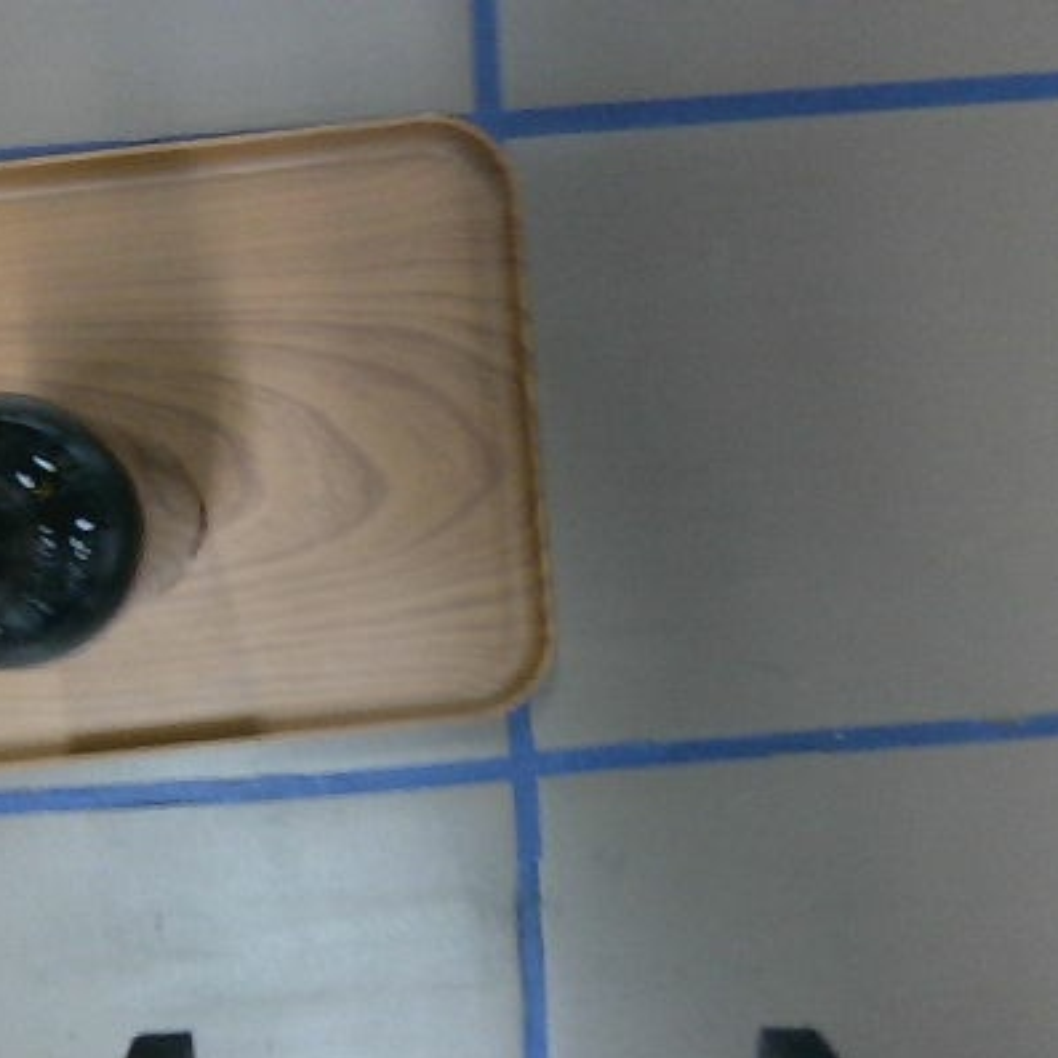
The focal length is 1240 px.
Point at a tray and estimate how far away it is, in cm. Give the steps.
Location: (289, 307)
Endpoints: (85, 156), (148, 744)
Size in the image = sqrt((148 - 85)^2 + (744 - 156)^2) = 591 px
Physical size: about 20.9 cm
Depth = focal length * physical size / size in the image = 1240 * 20.9 / 591 = 43.9 cm
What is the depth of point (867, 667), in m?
0.457
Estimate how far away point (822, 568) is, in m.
0.452
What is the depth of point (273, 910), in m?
0.466
